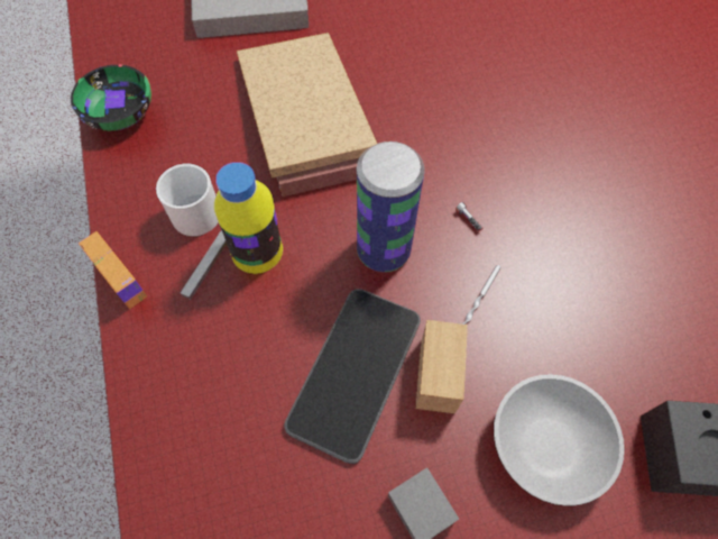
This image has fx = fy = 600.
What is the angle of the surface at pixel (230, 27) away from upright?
0 deg
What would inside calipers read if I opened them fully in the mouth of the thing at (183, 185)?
5 cm
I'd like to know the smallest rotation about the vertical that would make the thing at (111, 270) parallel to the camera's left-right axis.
48 deg
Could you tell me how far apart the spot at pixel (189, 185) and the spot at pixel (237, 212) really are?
13 cm
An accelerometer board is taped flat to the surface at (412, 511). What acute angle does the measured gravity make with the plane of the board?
90 deg
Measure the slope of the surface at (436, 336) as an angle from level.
0 deg
